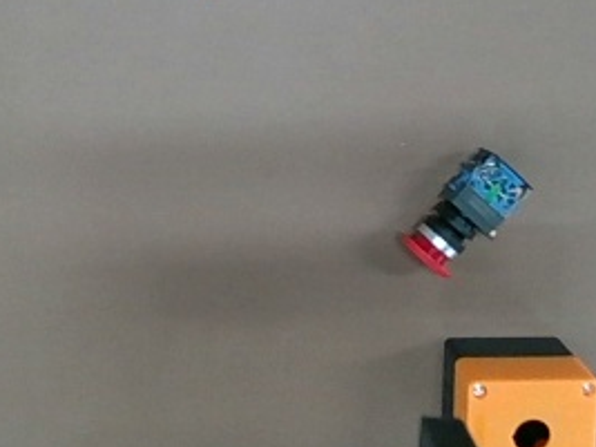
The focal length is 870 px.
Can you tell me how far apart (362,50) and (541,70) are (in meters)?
0.111

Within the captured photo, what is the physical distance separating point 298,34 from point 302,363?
213 mm

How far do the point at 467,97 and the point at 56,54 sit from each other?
25.5cm

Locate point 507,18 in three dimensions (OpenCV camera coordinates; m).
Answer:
(0.128, -0.125, 0.528)

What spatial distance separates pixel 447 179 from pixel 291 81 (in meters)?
0.116

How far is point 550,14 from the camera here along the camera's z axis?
1.734 ft

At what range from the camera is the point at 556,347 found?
22.57 inches

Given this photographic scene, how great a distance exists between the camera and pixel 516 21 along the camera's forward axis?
52.8 centimetres

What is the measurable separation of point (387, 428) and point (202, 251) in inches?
6.76

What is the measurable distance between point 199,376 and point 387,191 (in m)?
0.173

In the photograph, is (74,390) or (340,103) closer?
(340,103)

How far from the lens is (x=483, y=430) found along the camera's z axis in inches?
20.96

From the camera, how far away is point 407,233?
0.561 metres

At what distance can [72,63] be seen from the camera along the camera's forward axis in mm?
519

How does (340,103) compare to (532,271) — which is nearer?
(340,103)

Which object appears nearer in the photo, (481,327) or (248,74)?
(248,74)

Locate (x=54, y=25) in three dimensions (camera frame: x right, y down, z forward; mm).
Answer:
(-149, -121, 512)

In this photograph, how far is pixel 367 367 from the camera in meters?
0.584

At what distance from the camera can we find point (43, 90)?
1.712 ft

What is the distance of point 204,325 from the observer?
0.570 m

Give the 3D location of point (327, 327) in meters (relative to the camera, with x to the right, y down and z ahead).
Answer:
(0.018, 0.066, 0.575)
